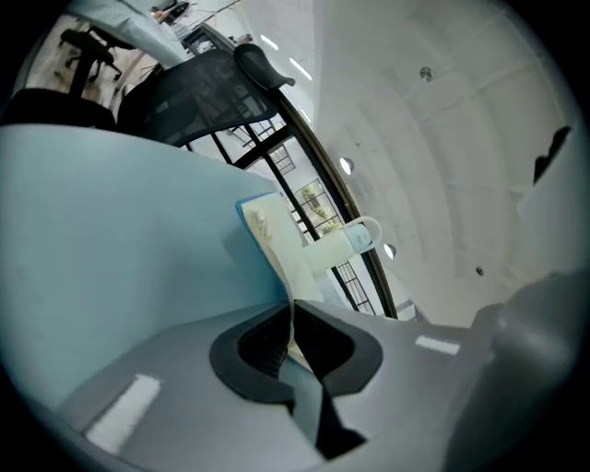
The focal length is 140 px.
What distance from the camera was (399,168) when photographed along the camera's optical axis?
307.9 cm

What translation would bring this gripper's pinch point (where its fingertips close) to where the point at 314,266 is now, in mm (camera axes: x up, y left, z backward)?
(-32, -54, -237)

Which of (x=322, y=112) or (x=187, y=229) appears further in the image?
(x=322, y=112)

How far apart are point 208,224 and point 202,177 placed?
0.072 meters

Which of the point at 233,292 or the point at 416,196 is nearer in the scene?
the point at 233,292

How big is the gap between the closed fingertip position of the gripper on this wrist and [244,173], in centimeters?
29.8

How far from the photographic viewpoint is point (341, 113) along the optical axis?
3022 mm

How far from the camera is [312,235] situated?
2.288 feet

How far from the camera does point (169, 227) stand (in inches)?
3.60

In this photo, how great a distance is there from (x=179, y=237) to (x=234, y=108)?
53.2 centimetres

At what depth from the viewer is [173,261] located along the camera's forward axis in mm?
84

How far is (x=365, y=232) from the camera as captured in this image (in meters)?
0.319

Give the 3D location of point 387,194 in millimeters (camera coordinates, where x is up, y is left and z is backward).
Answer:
(1372, -3440, -4267)

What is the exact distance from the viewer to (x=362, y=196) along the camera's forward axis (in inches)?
237.14

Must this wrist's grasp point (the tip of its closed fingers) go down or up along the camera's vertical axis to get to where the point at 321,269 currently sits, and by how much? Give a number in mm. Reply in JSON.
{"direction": "down", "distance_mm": 42}

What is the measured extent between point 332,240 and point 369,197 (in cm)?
640.4

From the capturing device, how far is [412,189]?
303.5 cm

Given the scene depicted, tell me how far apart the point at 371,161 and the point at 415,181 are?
177.5 centimetres

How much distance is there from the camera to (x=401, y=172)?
311.3cm

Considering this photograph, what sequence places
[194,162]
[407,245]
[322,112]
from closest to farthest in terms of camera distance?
[194,162] < [322,112] < [407,245]

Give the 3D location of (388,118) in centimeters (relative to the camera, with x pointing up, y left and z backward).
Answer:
(275.6, -233.7, -233.7)

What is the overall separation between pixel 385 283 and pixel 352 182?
6309mm

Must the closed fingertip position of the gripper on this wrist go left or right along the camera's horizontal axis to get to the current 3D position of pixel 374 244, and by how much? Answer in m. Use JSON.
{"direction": "right", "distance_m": 0.212}

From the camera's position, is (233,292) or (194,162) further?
(194,162)

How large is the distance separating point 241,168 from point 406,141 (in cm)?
387.2

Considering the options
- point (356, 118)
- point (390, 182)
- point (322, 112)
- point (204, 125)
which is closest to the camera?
point (204, 125)

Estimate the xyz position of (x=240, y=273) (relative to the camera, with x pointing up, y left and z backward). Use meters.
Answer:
(-0.044, 0.056, -0.147)
